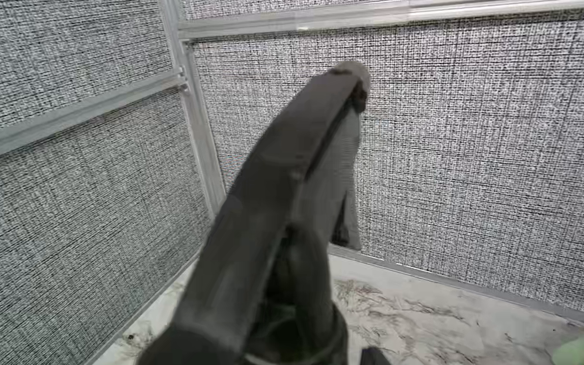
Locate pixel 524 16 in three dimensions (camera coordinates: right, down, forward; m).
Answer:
(0.312, -0.209, 0.445)

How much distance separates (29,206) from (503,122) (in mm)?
770

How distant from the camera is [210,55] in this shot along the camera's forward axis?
2.360 ft

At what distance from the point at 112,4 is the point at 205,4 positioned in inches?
6.87

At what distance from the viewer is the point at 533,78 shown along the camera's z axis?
46.7 centimetres

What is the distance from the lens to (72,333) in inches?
23.54

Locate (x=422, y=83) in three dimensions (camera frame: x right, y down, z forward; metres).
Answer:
(0.216, -0.154, 0.545)

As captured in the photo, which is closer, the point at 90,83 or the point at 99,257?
the point at 90,83

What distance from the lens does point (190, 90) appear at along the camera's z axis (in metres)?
0.758

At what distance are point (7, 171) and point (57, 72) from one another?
168mm

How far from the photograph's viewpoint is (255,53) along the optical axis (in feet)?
2.182

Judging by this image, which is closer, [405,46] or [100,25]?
[405,46]

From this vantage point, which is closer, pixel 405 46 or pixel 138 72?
pixel 405 46

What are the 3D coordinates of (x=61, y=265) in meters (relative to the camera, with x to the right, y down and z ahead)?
(-0.417, 0.140, 0.570)

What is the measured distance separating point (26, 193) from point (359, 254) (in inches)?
25.50

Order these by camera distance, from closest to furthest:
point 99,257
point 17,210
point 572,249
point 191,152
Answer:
point 17,210 < point 572,249 < point 99,257 < point 191,152

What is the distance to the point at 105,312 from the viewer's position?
0.655 metres

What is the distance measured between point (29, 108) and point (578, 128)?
0.820 meters

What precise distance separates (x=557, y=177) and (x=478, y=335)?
0.882 ft

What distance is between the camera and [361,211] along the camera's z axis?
71.0cm

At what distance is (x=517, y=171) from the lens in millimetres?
532

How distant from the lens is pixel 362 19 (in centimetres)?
51.4

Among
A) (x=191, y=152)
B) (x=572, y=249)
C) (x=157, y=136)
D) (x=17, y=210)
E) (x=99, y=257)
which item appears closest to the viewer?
(x=17, y=210)
